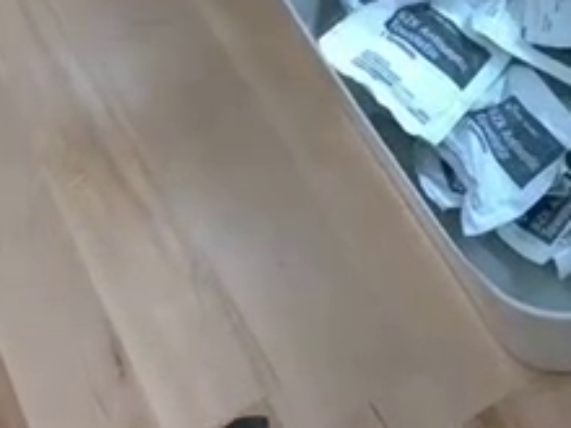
What's the depth of pixel (63, 89) in this frame?
(1) 38 cm
(2) 26 cm
1
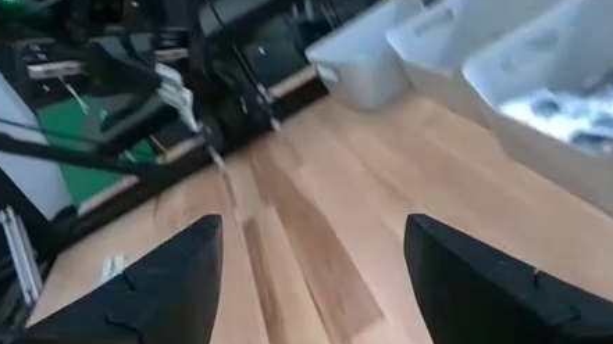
What's the depth of pixel (435, 96) in this frame?
(1) 166 cm
(2) 53 cm
(3) 94 cm
(4) 30 cm
2
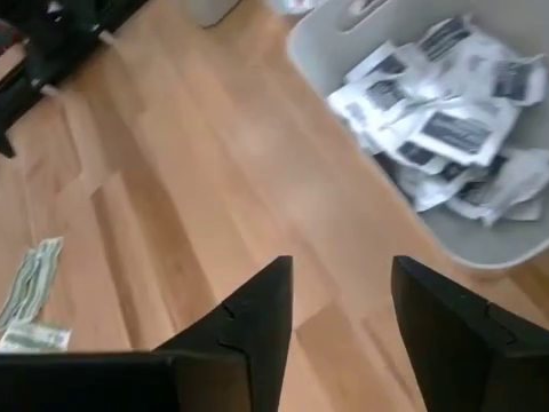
What's the depth of pixel (206, 52) in this frame?
(1) 96 cm
(2) 41 cm
(3) 63 cm
2
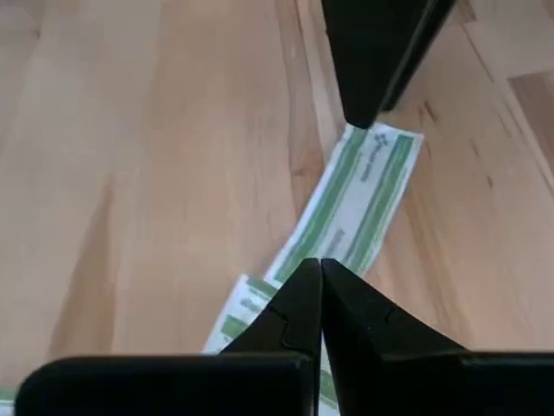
What's the depth of pixel (434, 335) in this frame?
(1) 11 cm
(2) 6 cm
2
